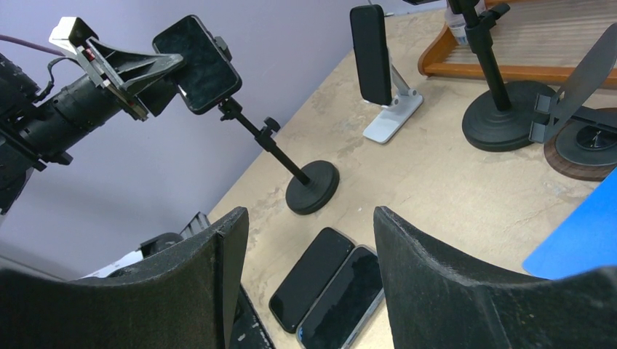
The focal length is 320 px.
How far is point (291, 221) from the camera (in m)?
0.573
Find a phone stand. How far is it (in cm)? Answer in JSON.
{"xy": [407, 99], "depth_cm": 54.9}
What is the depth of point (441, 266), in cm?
7.8
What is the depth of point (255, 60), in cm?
77.0
